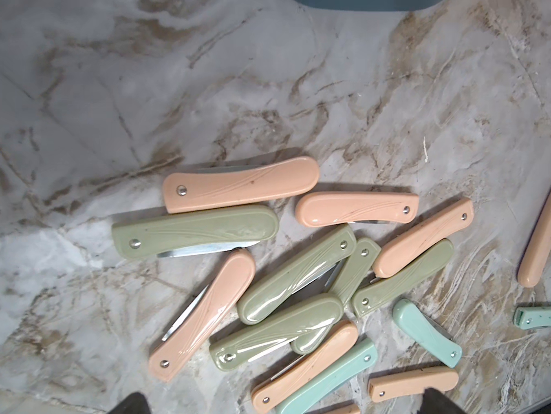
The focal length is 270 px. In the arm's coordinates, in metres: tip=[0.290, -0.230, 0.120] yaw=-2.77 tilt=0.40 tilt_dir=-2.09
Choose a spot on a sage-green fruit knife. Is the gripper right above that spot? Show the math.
Sage-green fruit knife: at (211, 231)
Going straight down, the gripper lands at: (239, 297)
Offset right in the picture: about -0.016 m
Offset up in the picture: about 0.043 m
Picture right, in the arm's axes = (cos(yaw), sin(yaw)) = (cos(-2.77), sin(-2.77)) = (-0.932, -0.363)
Picture up, in the arm's axes = (-sin(yaw), cos(yaw)) = (0.363, -0.932)
Move = offset right * picture right + offset up * picture up = -0.016 * (-0.932, -0.363) + 0.043 * (0.363, -0.932) = (0.031, -0.034) m
New position = tip + move = (0.290, -0.230) + (0.031, -0.034) = (0.321, -0.264) m
Distance to move = sqrt(0.031^2 + (-0.034)^2) = 0.046 m
Lined up (within 0.02 m)? 0.046 >= 0.02, so no
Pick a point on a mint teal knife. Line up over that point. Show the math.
Mint teal knife: at (360, 357)
Going straight down, the gripper lands at: (239, 297)
Offset right in the picture: about 0.097 m
Offset up in the picture: about -0.062 m
Picture right, in the arm's axes = (cos(yaw), sin(yaw)) = (cos(-2.77), sin(-2.77)) = (-0.932, -0.363)
Picture up, in the arm's axes = (-sin(yaw), cos(yaw)) = (0.363, -0.932)
Move = offset right * picture right + offset up * picture up = 0.097 * (-0.932, -0.363) + (-0.062) * (0.363, -0.932) = (-0.113, 0.023) m
New position = tip + move = (0.290, -0.230) + (-0.113, 0.023) = (0.177, -0.207) m
Distance to move = sqrt((-0.113)^2 + 0.023^2) = 0.115 m
Already lined up (within 0.02 m)? 0.115 >= 0.02, so no
